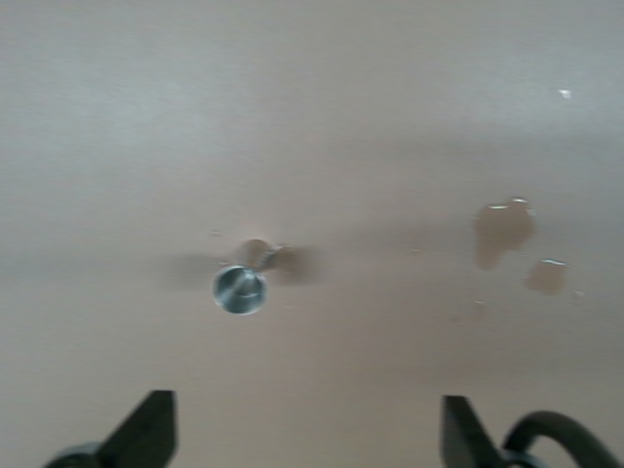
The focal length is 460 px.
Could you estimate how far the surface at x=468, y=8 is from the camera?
about 474 mm
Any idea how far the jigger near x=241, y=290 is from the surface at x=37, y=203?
about 271 mm
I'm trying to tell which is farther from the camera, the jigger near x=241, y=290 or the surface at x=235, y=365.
the surface at x=235, y=365
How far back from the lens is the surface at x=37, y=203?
about 521 mm
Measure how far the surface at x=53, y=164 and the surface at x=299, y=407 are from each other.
about 408 mm
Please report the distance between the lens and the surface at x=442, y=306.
about 552 mm
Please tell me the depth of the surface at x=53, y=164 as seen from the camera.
about 511 mm
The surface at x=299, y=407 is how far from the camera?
about 583 mm
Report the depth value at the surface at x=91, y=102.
about 497 mm
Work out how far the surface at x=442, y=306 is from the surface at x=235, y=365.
about 268 mm
